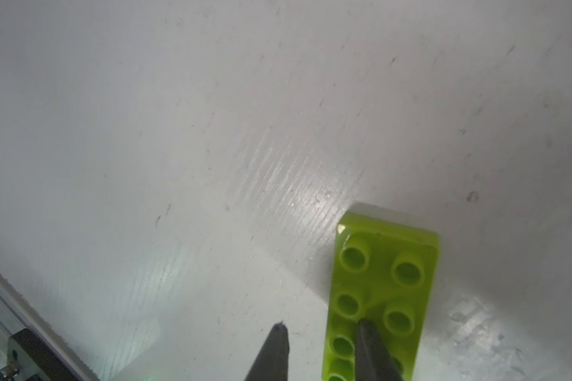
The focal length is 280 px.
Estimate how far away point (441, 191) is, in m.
0.086
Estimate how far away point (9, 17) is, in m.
0.145
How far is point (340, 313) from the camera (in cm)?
9.2
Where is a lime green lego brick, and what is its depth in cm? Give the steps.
Location: (385, 285)
Opposite edges: (329, 302), (425, 312)
Size in pixels = √((425 − 329)² + (312 − 302)²) = 97 px
Actual size ≈ 3.0 cm
Depth = focal length × actual size ÷ size in pixels = 280 × 3.0 ÷ 97 = 8.7 cm
